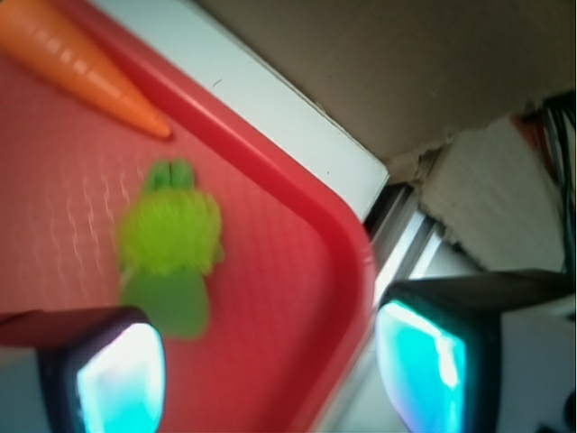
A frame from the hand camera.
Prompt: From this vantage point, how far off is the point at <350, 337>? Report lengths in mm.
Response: I'd say 150mm.

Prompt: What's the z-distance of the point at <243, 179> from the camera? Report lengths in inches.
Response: Roughly 6.0in from the viewpoint.

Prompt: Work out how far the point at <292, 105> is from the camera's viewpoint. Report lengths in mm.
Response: 166mm, roughly.

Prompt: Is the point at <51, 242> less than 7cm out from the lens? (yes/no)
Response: No

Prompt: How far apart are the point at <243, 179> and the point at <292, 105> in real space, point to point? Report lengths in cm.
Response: Estimated: 5.2cm.

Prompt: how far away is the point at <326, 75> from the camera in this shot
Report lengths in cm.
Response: Maybe 14.9cm.

